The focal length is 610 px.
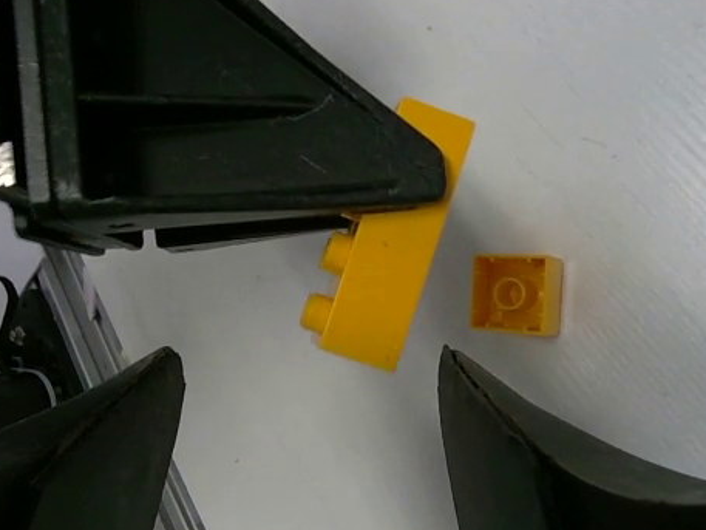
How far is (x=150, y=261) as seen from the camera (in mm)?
415

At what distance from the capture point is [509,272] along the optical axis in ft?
0.826

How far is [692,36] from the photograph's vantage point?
0.772ft

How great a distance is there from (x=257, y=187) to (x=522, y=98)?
17.7 cm

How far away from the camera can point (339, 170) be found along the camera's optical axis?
0.446 ft

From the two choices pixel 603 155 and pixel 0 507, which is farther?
pixel 603 155

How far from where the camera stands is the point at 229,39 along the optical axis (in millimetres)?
136

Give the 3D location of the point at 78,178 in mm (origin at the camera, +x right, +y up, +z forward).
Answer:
(-53, 17, 116)

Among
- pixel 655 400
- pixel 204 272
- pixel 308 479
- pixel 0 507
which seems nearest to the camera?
pixel 0 507

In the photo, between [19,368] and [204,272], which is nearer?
[204,272]

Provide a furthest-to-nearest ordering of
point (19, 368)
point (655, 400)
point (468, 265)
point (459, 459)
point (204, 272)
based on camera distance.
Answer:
1. point (19, 368)
2. point (204, 272)
3. point (468, 265)
4. point (655, 400)
5. point (459, 459)

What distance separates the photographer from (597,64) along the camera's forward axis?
0.836 feet

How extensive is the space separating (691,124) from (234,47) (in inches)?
7.19

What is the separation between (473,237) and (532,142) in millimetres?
48

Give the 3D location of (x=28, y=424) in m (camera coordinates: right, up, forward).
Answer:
(-0.051, -0.025, 0.092)

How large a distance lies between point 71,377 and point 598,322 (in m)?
0.384

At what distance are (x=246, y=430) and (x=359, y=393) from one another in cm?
8.6

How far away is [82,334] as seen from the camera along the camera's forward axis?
0.460 metres

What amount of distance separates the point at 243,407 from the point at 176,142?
0.251 metres

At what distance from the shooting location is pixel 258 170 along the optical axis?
0.439 feet

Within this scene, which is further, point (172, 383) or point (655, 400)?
point (655, 400)

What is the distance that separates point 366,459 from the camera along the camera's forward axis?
305 millimetres

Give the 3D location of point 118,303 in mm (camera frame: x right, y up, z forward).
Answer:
(-171, -28, 435)
